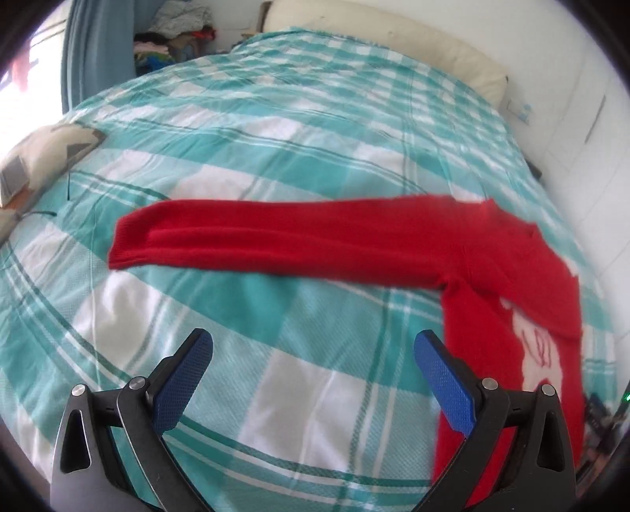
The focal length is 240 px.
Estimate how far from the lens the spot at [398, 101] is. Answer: That's 0.732 m.
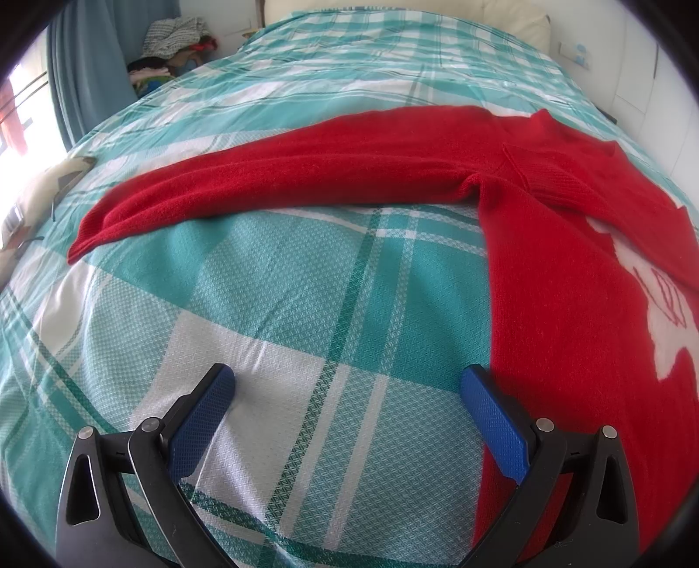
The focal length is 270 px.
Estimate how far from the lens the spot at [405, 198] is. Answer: That's 0.145 m.
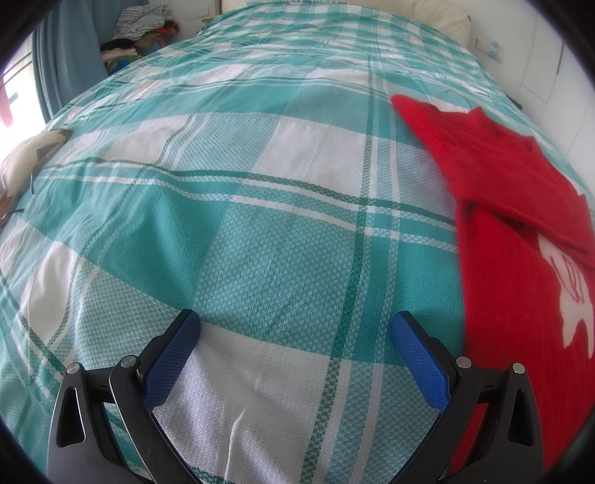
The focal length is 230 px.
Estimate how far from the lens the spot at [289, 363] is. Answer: That's 0.086 m.
